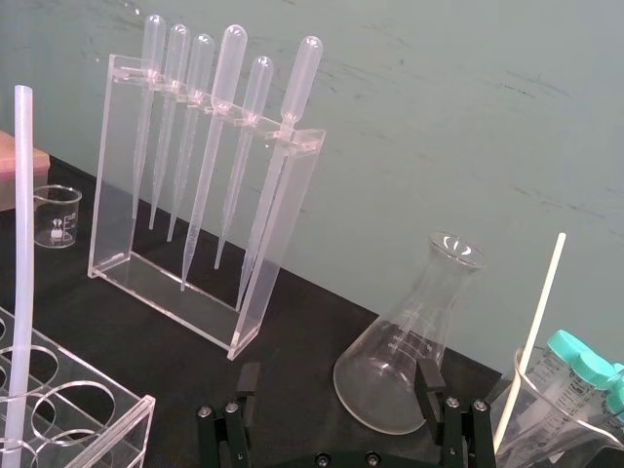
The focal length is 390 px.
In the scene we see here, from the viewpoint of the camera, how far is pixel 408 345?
10.77 inches

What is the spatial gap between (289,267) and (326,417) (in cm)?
47.2

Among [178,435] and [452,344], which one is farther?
[452,344]

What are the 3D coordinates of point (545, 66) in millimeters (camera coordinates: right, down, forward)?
(313, -236, 518)

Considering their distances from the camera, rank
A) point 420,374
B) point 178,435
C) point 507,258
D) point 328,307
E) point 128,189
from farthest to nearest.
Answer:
point 507,258
point 328,307
point 128,189
point 178,435
point 420,374

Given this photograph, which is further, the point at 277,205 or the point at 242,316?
the point at 242,316

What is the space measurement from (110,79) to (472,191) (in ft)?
1.666

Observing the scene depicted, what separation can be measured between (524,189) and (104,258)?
55.6 cm

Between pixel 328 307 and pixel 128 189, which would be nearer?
pixel 128 189

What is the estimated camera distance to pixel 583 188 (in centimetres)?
54.1

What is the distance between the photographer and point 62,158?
87.3 cm

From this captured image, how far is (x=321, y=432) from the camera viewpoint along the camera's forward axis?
0.903 ft

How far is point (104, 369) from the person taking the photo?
0.869 ft

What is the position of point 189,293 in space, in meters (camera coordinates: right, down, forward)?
(-0.117, 0.050, 0.355)

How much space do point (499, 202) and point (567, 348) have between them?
365mm

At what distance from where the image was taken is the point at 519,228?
0.585 metres

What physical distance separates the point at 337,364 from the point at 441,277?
4.92 inches

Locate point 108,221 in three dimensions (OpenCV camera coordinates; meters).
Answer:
(-0.178, -0.016, 0.327)

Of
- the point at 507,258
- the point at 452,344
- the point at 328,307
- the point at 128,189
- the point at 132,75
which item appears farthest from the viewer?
the point at 452,344

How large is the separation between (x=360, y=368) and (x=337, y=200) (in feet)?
1.362

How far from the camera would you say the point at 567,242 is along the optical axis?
56.4cm

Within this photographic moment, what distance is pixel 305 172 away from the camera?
0.914 ft

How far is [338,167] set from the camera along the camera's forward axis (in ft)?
2.183
